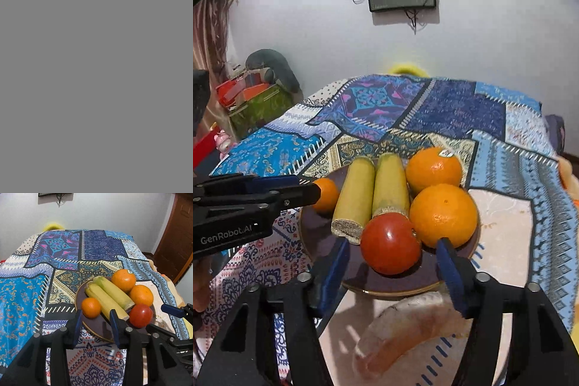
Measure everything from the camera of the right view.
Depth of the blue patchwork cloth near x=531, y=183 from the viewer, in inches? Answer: Roughly 8.0 in from the viewpoint.
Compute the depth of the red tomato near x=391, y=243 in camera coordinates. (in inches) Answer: It's 4.9 in away.
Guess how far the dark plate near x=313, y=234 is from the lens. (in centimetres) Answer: Approximately 16.7 cm.
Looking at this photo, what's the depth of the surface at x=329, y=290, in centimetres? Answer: The depth is 7.5 cm.
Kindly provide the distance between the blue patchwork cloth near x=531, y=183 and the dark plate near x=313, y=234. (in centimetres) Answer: ~28.7 cm
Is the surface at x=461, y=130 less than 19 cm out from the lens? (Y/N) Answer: N
